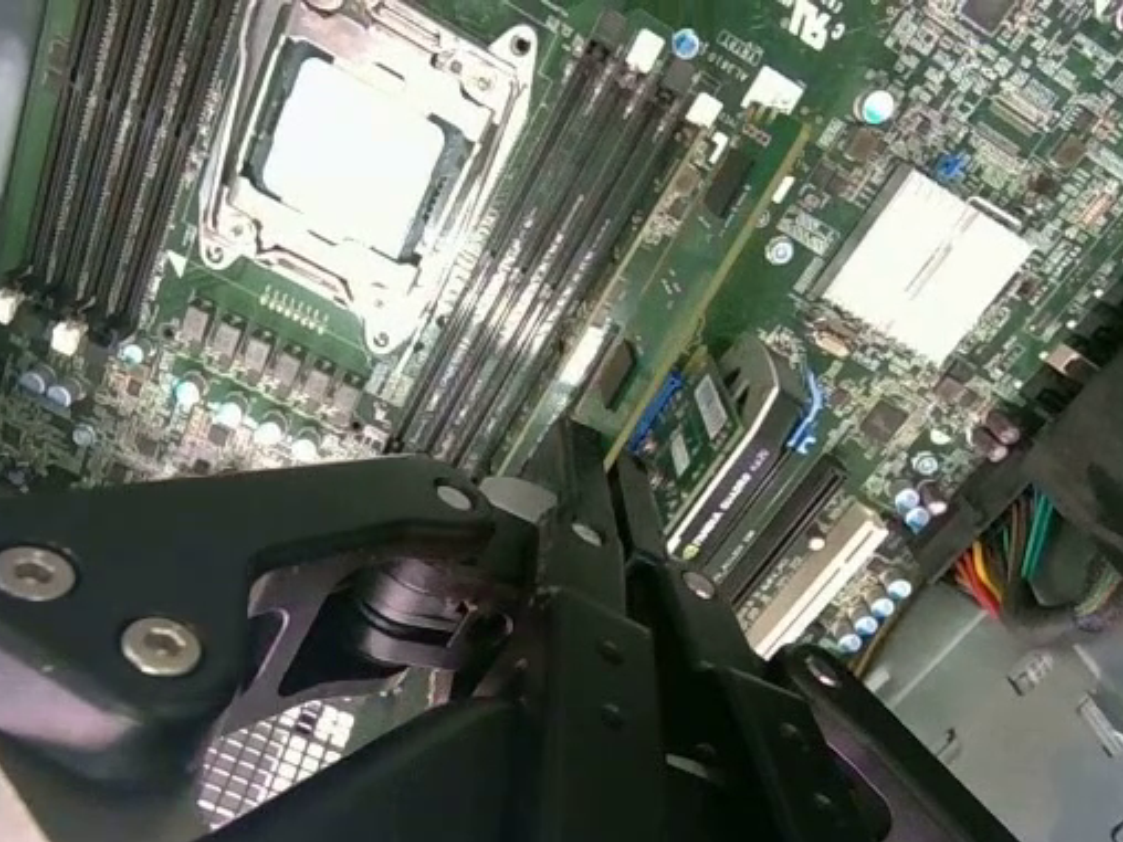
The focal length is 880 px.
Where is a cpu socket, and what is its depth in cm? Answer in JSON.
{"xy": [370, 127], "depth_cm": 24.1}
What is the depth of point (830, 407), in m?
0.283
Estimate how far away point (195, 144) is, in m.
0.252
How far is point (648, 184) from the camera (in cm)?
25.1
